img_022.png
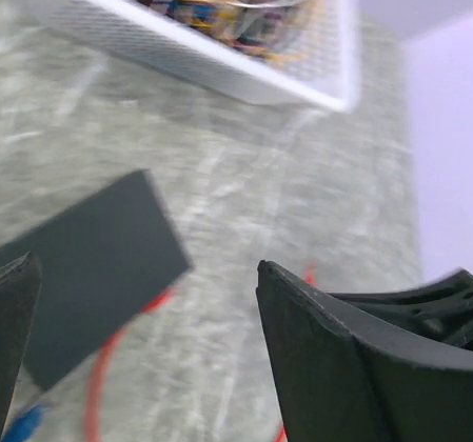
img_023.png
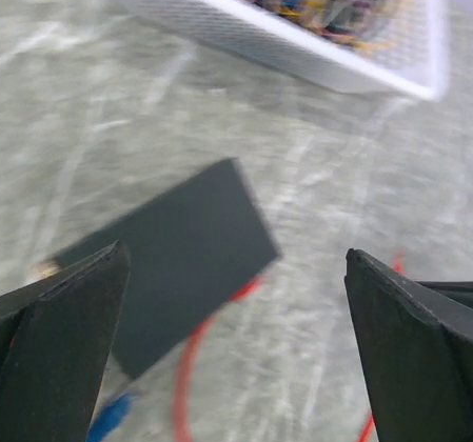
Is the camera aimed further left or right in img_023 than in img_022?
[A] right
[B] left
[B] left
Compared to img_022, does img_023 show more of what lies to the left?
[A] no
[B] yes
[B] yes
